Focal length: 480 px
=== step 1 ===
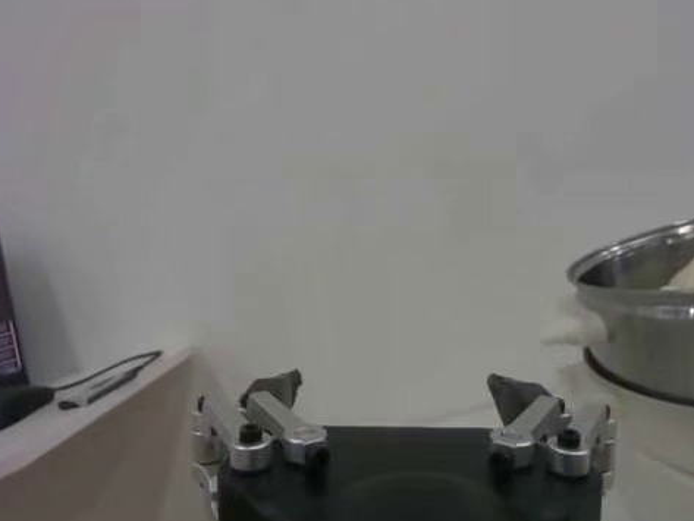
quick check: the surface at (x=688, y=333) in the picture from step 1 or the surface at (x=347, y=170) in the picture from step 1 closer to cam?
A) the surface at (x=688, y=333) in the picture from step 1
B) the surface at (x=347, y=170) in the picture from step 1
A)
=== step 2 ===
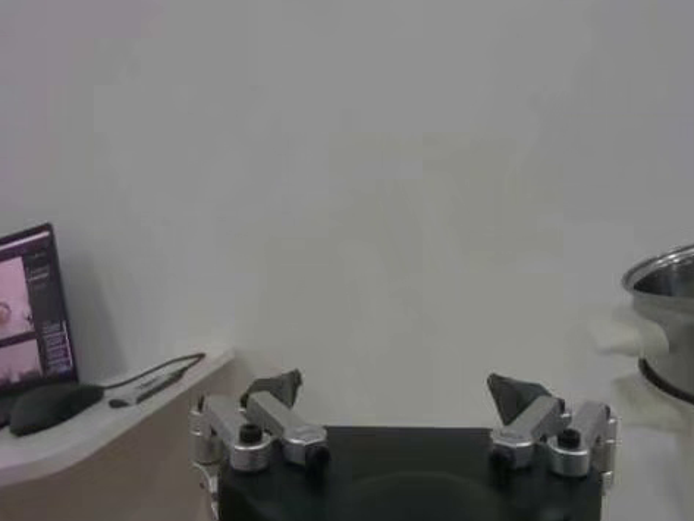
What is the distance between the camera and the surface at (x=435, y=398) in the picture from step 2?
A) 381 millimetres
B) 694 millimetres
B)
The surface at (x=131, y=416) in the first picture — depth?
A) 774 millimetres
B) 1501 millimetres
A)
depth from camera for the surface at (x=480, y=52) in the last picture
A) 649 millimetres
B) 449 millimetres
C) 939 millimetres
A)
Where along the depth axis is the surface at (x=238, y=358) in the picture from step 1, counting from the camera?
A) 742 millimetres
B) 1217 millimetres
A)
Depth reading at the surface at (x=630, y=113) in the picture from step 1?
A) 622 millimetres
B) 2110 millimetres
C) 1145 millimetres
A)
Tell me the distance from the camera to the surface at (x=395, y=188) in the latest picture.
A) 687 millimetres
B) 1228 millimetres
A)
